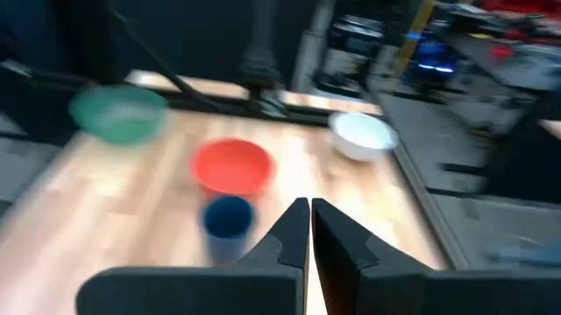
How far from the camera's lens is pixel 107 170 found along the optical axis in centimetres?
55.1

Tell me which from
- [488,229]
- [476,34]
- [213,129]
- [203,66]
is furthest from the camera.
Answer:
[476,34]

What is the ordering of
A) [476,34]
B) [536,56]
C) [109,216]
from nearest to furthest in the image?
1. [109,216]
2. [536,56]
3. [476,34]

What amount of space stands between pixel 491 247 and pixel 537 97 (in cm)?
114.7

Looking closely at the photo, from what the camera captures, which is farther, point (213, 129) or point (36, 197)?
point (213, 129)

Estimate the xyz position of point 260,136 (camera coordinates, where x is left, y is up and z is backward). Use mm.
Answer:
(53, 61, -722)

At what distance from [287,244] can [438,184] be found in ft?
8.755

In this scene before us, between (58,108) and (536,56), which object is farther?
(536,56)

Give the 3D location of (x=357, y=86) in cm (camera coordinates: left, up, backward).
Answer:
(-79.1, 77.3, -297.1)

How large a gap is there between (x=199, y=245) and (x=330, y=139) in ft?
1.460

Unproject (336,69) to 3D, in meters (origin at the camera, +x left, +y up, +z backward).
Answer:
(-0.552, 0.916, -2.872)

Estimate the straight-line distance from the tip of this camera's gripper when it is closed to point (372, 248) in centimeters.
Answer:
4.4

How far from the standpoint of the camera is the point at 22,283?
376 mm

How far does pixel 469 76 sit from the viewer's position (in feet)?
12.812

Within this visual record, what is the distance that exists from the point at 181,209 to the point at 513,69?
2850mm

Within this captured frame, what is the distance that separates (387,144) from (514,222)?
7.004ft

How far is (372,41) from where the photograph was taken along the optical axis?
8.739 feet

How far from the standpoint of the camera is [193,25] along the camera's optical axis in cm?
130.8

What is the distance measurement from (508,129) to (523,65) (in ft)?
2.107

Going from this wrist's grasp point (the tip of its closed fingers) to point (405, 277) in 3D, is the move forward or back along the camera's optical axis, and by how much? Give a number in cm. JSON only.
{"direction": "back", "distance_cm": 6.7}

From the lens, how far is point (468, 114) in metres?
3.588

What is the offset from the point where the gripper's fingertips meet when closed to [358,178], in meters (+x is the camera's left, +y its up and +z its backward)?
(-0.166, -0.025, -0.548)

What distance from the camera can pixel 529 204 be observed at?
232.2 centimetres

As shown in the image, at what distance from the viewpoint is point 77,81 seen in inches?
29.31

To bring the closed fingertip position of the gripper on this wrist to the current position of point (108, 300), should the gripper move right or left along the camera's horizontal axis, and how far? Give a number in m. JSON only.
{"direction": "left", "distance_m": 0.032}

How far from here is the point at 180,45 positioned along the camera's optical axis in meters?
1.356
